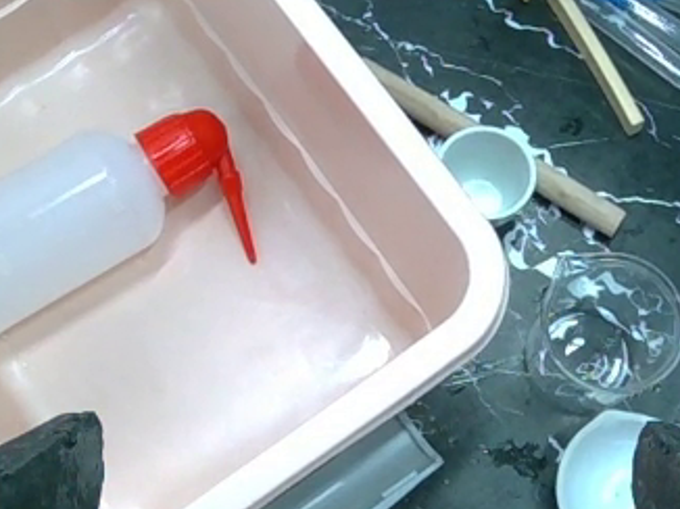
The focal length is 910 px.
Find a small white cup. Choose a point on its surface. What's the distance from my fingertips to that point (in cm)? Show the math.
Where the fingertips would meet: at (363, 435), depth ≈ 14.9 cm
Small white cup: at (489, 163), depth ≈ 41.2 cm
Ahead = object depth − fingertip depth = 41.2 − 14.9 = 26.3 cm
Right of the fingertips ≈ 5.3 cm
Down from the fingertips ≈ -9.2 cm
Total distance = √(ahead² + right² + down²) = √(26.3² + 5.3² + (-9.2)²) = 28.4 cm
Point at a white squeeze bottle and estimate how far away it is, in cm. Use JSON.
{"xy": [71, 213], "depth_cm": 39.0}
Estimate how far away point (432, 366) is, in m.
0.275
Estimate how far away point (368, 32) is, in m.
0.464
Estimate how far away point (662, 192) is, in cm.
44.0
